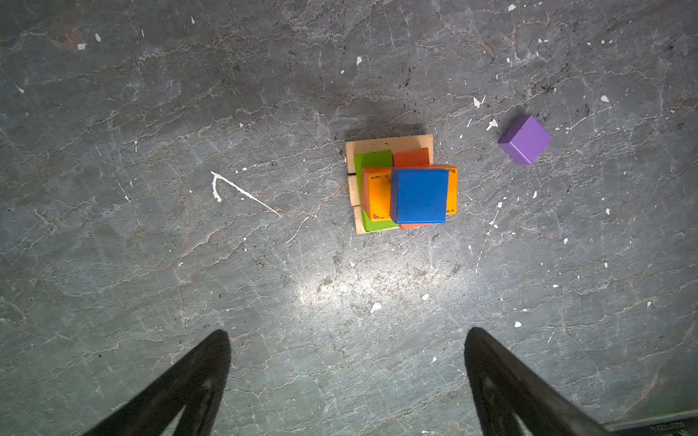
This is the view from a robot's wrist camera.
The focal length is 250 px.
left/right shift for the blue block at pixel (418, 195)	Right: 4.1 cm
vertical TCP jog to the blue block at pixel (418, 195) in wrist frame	Up: 3.0 cm
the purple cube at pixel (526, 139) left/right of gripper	Right
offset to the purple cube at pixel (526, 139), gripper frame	Right: 15.8 cm; up: 4.0 cm; forward: 15.4 cm
